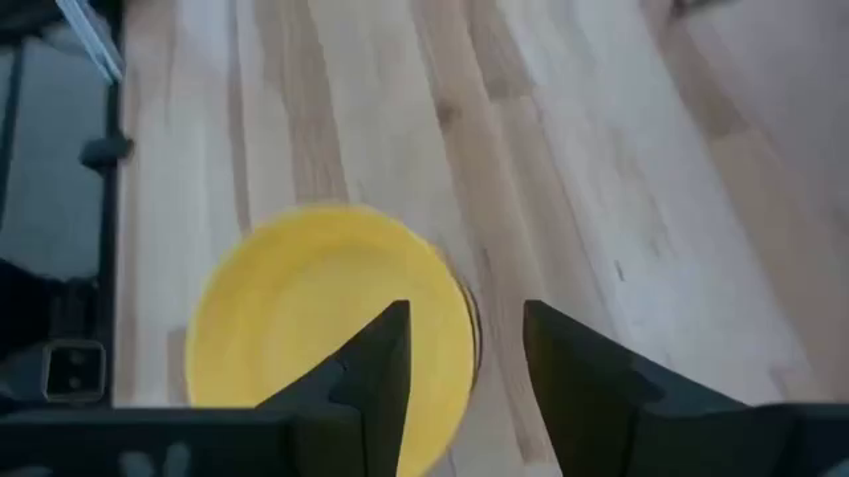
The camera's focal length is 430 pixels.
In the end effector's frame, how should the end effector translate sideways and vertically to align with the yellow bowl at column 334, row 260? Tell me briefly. The gripper should go 5.7 centimetres left and 3.1 centimetres down.
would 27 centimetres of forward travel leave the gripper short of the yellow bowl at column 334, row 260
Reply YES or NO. NO
